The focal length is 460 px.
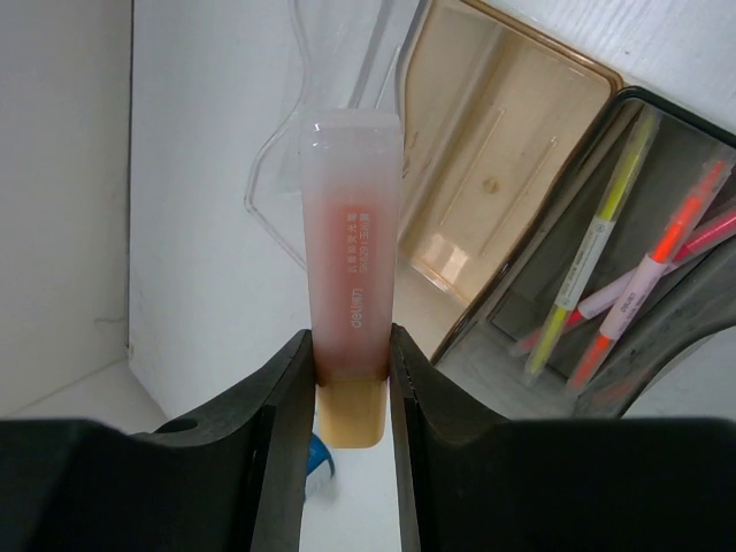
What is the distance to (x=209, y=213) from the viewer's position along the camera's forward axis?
43.7 cm

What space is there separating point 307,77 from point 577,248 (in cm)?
20.8

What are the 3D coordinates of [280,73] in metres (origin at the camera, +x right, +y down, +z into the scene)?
(-0.065, -0.148, 0.323)

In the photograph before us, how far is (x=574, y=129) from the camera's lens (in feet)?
0.71

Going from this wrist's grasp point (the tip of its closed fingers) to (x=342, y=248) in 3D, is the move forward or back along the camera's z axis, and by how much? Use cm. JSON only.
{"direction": "back", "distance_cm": 3.8}

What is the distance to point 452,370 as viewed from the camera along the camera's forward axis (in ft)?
0.79

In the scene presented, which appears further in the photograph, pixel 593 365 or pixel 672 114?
pixel 593 365

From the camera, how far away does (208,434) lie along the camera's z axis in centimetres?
6.7

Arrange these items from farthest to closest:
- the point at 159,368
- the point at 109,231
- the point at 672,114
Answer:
the point at 159,368
the point at 109,231
the point at 672,114

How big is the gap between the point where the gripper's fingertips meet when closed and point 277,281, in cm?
26.9

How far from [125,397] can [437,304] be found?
0.66 m

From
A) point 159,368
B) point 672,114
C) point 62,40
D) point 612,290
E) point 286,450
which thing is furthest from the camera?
point 159,368

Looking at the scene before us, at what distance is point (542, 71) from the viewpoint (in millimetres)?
218

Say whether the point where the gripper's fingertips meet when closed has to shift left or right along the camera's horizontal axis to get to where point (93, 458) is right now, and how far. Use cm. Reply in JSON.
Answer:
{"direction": "left", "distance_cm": 1.6}

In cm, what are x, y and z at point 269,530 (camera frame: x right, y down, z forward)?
(-1.7, 4.2, 7.5)

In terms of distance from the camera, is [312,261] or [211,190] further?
[211,190]

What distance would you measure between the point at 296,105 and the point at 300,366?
261mm

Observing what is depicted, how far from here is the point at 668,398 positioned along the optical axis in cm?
23.3

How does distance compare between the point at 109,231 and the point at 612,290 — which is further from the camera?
the point at 109,231

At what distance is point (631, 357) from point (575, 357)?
0.096 ft

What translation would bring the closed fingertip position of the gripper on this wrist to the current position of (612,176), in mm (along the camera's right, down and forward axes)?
(114, -65, 53)

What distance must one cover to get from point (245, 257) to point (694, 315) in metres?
0.35

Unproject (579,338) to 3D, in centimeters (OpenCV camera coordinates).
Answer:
(11.2, 3.2, 24.2)

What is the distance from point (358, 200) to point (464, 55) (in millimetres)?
144

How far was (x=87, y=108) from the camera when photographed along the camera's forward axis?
469mm

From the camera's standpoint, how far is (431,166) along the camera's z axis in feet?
0.87

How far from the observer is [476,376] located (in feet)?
0.81
